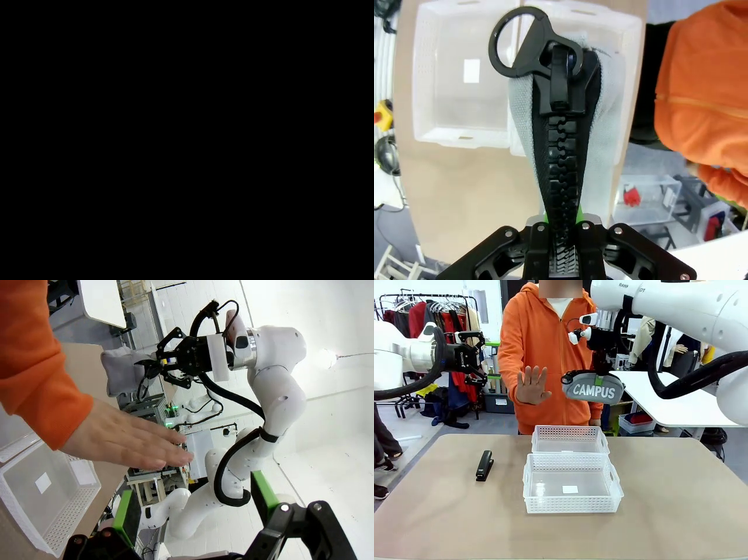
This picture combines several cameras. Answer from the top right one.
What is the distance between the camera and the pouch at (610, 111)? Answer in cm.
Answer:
11 cm
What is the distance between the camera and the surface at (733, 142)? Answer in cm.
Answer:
29 cm
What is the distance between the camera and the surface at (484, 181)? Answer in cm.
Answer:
49 cm
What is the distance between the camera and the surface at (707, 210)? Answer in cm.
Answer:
114 cm
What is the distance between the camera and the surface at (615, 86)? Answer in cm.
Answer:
10 cm
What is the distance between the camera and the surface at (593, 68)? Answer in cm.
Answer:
10 cm
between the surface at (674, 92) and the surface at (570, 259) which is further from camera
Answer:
the surface at (674, 92)
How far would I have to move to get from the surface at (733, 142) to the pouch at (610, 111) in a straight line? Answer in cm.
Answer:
33 cm
